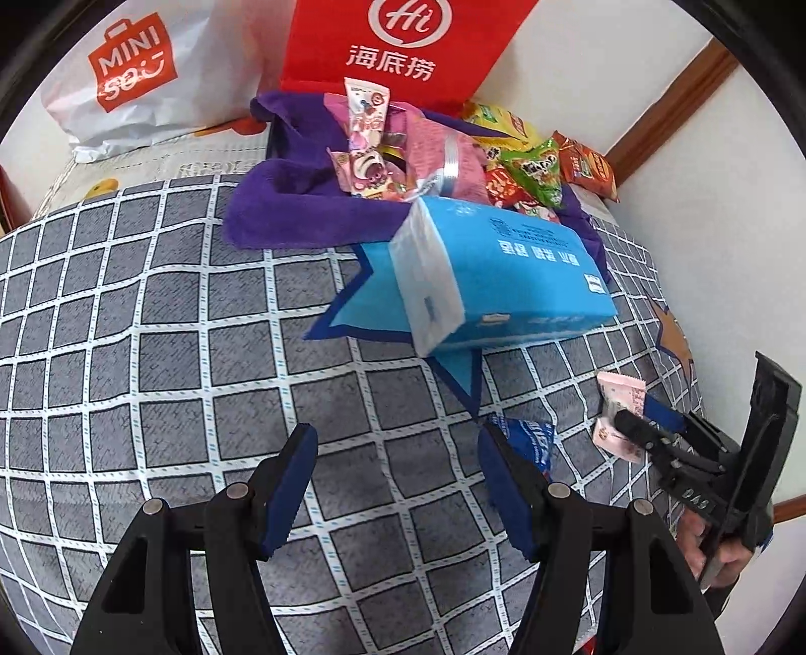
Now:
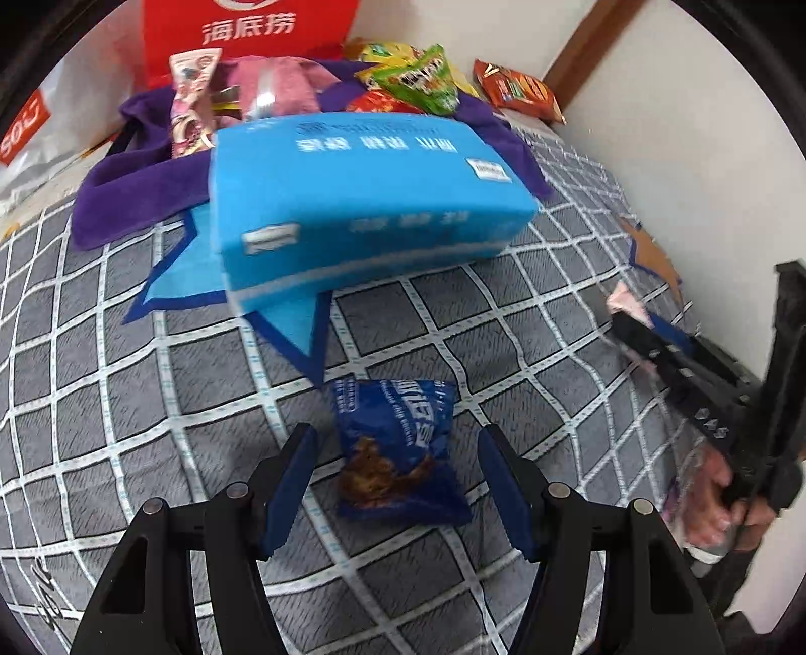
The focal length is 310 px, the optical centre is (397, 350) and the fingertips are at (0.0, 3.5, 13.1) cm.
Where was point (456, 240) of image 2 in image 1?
[565, 329]
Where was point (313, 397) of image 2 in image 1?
[471, 425]
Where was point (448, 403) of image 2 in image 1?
[552, 438]
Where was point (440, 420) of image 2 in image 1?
[549, 448]
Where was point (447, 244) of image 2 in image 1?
[559, 330]
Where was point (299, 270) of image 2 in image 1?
[481, 337]
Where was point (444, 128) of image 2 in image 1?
[570, 242]
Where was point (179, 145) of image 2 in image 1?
[358, 181]
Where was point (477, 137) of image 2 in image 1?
[584, 248]
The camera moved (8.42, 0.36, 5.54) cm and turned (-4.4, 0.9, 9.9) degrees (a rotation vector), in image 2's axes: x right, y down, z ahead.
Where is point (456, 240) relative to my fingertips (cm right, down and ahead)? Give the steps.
In image 1: (565, 329)
Lens distortion: too large to triangulate
Depth by eye ~ 14.5 cm
Right of the camera ~ 2.9 cm
Down from the camera ~ -5.4 cm
From the fingertips = (right, down, depth) - fingertips = (2.9, -5.4, 14.5) - (0.0, 3.5, 13.1) = (2.9, -8.9, 1.4) cm
Between the fingers? no
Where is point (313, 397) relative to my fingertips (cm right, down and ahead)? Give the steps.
In image 1: (471, 425)
Lens distortion: small
With the camera's turn undone = (471, 425) rotated by (4.4, -0.9, -9.9) degrees = (474, 387)
Parallax in x = 474 - 313 = 161 px
Pixels from centre = 474 - 397 = 77 px
Depth = (focal length * move right - pixels from centre * move ahead) / parallax = (310 * 8.42 - 77 * 5.54) / 161 = (2610.2 - 426.58) / 161 = 2183.62 / 161 = 13.6 cm
Right of the camera ~ -3.8 cm
Down from the camera ~ 2.1 cm
From the fingertips = (right, down, depth) - fingertips = (-3.8, 2.1, 13.6) - (0.0, 3.5, 13.1) = (-3.8, -1.4, 0.5) cm
Between the fingers? maybe
